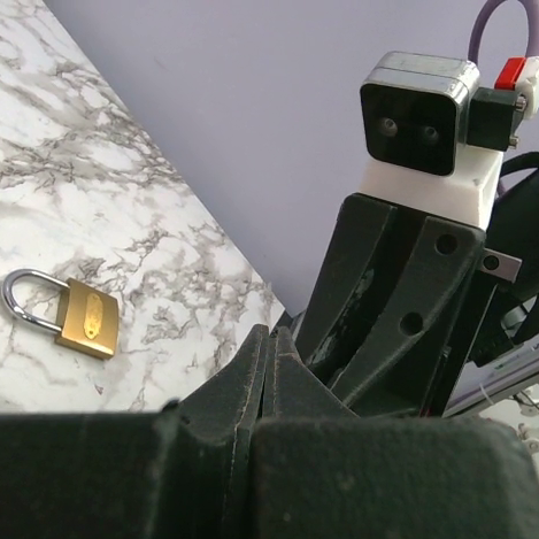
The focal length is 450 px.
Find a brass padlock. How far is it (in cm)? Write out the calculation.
Location: (86, 324)
Endpoints: (2, 288), (117, 330)
Size in pixels = √((117 − 2)² + (330 − 288)²) = 122 px
Physical size ≈ 9.8 cm
Depth = focal length × physical size ÷ size in pixels = 450 × 9.8 ÷ 122 = 36.1 cm
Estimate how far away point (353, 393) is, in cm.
15.3
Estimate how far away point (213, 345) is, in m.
0.546
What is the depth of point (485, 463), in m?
0.031
